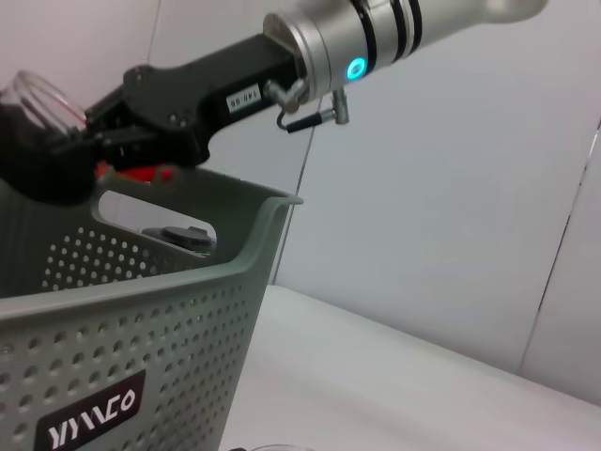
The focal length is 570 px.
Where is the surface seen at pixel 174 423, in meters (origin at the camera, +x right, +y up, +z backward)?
(-0.061, -0.099, -0.292)

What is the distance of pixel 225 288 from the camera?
0.302m

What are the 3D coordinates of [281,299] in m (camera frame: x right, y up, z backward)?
(-0.020, -0.105, -0.846)

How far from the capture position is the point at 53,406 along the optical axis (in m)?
0.204

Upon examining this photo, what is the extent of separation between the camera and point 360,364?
65.7cm

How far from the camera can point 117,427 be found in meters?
0.243

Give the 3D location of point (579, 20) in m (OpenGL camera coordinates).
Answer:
(0.375, 0.274, -0.758)

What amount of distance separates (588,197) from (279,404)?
1.736ft

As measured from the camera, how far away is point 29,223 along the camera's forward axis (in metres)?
0.450

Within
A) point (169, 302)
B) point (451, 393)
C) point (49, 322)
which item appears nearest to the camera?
point (49, 322)

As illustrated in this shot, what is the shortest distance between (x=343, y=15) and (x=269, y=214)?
0.170 meters

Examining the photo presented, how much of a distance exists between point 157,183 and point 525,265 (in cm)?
57.4

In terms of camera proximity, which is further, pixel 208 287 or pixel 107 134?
pixel 107 134

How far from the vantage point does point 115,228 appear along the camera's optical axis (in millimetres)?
443

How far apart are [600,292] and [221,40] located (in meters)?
0.591

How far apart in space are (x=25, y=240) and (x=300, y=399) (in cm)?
26.9

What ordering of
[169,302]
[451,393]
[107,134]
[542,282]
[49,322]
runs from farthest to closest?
[542,282] > [451,393] > [107,134] > [169,302] > [49,322]

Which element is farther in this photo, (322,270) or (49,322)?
(322,270)

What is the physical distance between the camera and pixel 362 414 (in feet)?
1.717

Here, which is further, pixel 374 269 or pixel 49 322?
pixel 374 269

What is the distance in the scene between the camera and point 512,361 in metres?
0.819

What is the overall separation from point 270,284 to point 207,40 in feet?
1.423

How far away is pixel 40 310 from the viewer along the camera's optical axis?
0.579ft
